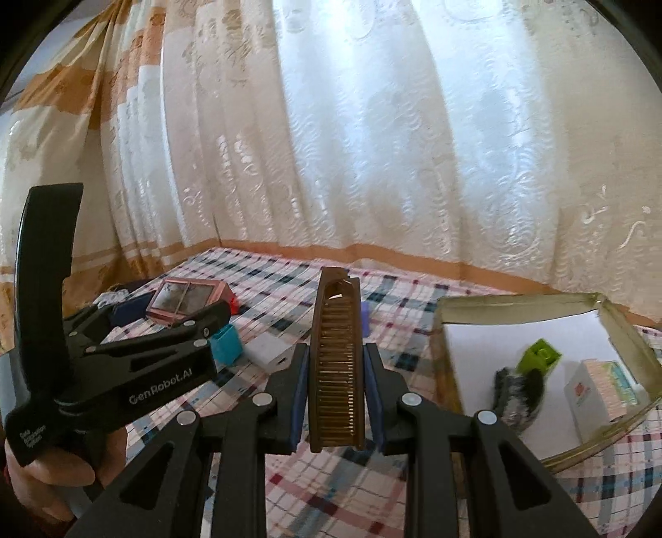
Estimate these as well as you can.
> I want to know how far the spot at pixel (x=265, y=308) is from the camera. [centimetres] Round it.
37 centimetres
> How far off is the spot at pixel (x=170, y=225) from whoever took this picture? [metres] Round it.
0.69 metres
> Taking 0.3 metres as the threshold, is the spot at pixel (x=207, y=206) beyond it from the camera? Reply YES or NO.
YES
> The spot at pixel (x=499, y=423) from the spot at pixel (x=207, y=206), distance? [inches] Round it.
28 inches
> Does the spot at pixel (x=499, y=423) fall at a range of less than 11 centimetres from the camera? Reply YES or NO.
YES
